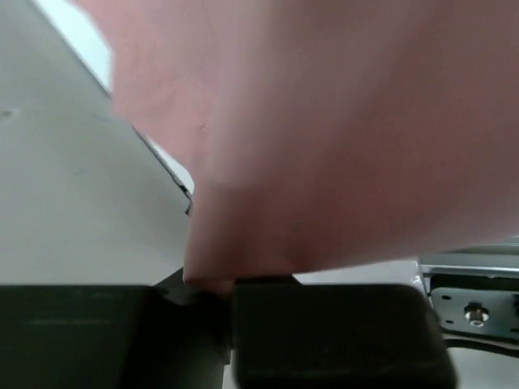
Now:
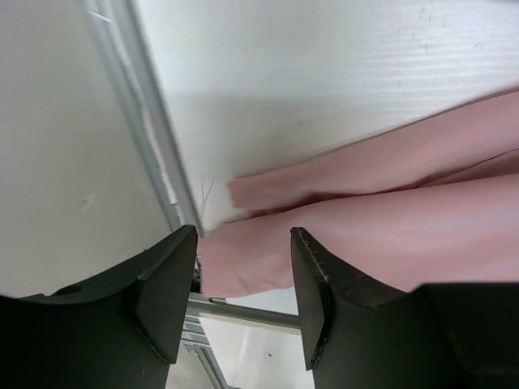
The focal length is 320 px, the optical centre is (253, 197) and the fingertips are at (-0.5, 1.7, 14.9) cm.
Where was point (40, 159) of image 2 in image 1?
out of view
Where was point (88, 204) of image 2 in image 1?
[14, 116]
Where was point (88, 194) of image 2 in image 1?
[13, 107]
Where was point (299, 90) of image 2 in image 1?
out of view
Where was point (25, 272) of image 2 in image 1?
out of view
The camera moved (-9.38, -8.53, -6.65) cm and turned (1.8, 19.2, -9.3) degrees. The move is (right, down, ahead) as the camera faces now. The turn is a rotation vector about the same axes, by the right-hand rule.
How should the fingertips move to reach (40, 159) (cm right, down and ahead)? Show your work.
In image 1: out of view, so can't triangulate
Estimated depth ≈ 17.5 cm
Right of the camera ≈ -11.8 cm
Down from the camera ≈ -2.1 cm
From the fingertips = (right, down, depth) - fingertips = (-11.8, -2.1, 17.5) - (-0.5, 1.7, 14.9) = (-11.3, -3.8, 2.6) cm
If I closed now, would that point be between the fingertips? no
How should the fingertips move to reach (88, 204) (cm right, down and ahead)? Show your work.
In image 1: (14, 116)
Lens distortion: small
With the camera's turn undone = (14, 116) rotated by (-1.8, -19.2, 9.3) degrees = (-188, 32)
Shift in x = -188 - 88 = -276 px
Pixels from centre = -188 - 253 = -441 px
Depth = (focal length * move right - pixels from centre * move ahead) / shift = (320 * (-9.38) - (-441) * (-6.65)) / (-276) = (-3001.6 - 2932.65) / (-276) = -5934.25 / (-276) = 21.5 cm
Right of the camera = (x - centre x) * depth / focal length = (88 - 253) * 21.5 / 320 = -11.1 cm
Down from the camera = (y - centre y) * depth / focal length = (204 - 197) * 21.5 / 320 = 0.5 cm
From the fingertips = (right, down, depth) - fingertips = (-11.1, 0.5, 21.5) - (-0.5, 1.7, 14.9) = (-10.6, -1.2, 6.6) cm
If I closed now, would that point be between the fingertips? no
